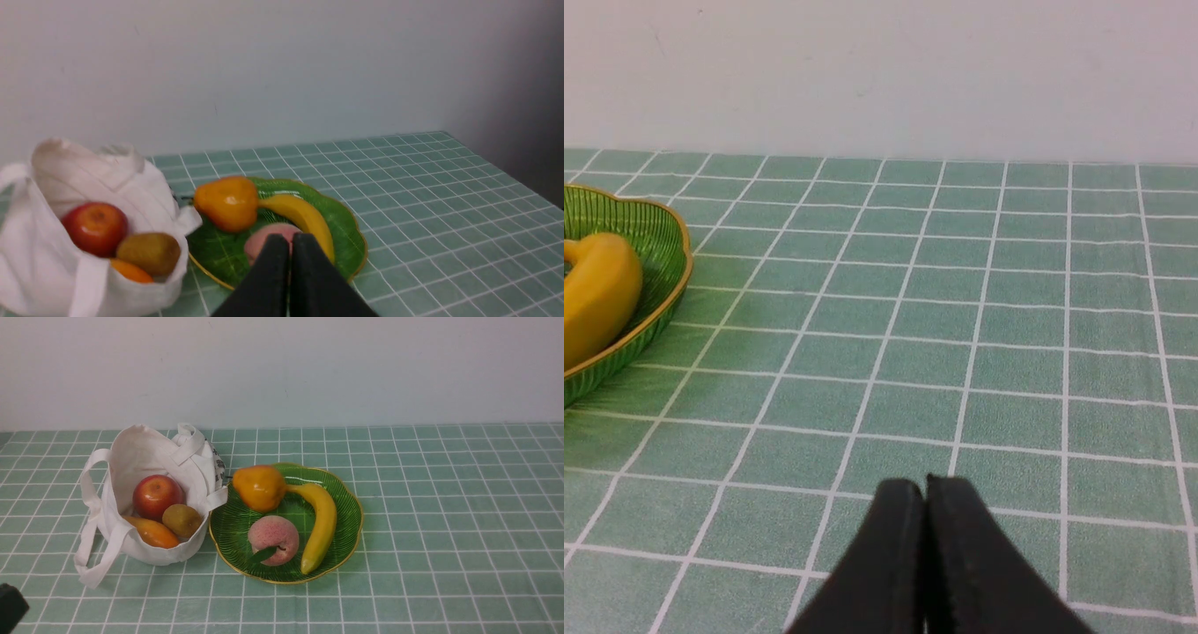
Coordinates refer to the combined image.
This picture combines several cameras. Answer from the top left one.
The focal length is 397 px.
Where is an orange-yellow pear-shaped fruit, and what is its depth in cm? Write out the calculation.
Pixel: (227, 203)
Endpoints: (219, 179), (237, 231)
Apparent size = sqrt((237 - 219)^2 + (231 - 179)^2) = 55 px
Real size ≈ 7.3 cm
Distance from the camera = focal length * real size / apparent size = 397 * 7.3 / 55 = 52.7 cm
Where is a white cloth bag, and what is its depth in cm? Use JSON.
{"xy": [83, 171], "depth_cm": 50.4}
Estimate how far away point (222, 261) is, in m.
0.506
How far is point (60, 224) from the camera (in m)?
0.358
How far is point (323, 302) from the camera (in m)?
0.078
